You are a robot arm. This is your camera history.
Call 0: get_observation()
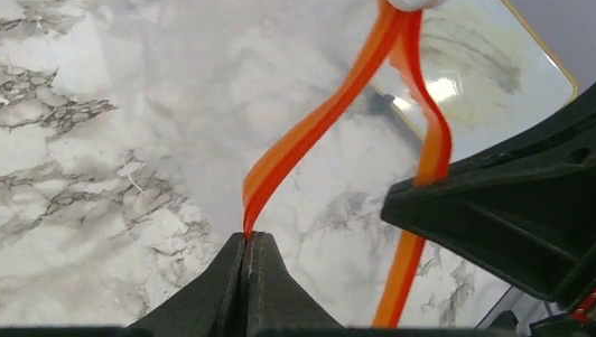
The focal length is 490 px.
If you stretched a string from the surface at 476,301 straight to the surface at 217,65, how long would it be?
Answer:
441 millimetres
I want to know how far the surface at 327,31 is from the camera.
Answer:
696 millimetres
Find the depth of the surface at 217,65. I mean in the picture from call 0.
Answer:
527 millimetres
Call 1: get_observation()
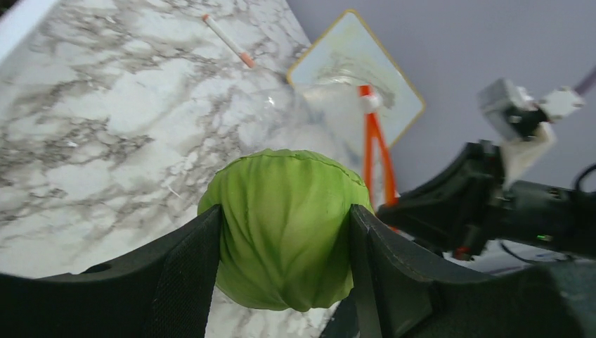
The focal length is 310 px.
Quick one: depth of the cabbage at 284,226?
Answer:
126 millimetres
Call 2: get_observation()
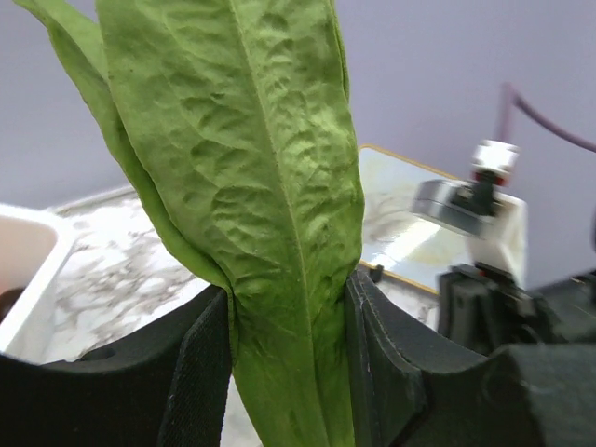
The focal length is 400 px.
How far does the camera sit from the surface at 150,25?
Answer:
99 millimetres
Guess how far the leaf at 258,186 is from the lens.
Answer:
108 millimetres
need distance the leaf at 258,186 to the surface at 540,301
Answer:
166 millimetres
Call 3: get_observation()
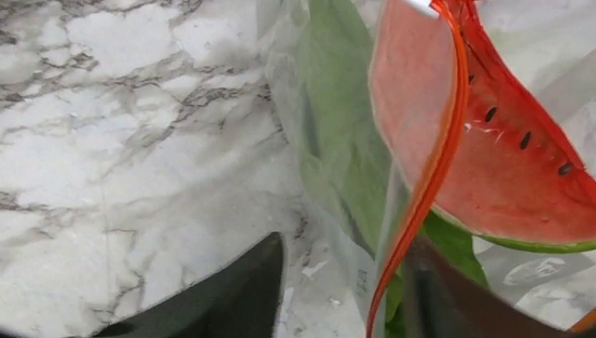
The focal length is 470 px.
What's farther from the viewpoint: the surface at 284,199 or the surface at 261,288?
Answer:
The surface at 284,199
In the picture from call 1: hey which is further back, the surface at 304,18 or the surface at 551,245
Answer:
The surface at 304,18
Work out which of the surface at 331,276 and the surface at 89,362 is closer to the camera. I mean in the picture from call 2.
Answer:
The surface at 89,362
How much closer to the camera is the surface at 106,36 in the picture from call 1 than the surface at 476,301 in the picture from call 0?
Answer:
224 millimetres
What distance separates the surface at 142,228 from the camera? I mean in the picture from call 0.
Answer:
392 millimetres
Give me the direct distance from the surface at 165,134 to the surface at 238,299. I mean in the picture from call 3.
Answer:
218 millimetres
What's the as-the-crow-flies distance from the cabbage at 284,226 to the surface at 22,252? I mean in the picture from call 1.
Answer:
291 millimetres
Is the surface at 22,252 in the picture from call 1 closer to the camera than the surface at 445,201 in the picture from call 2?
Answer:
No
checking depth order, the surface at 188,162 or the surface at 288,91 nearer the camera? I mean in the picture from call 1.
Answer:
The surface at 188,162
